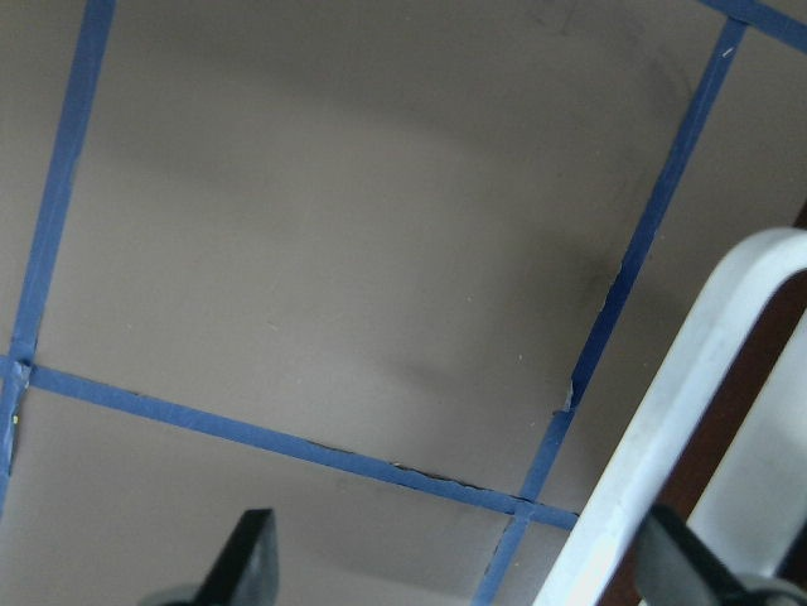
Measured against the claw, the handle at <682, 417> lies right.
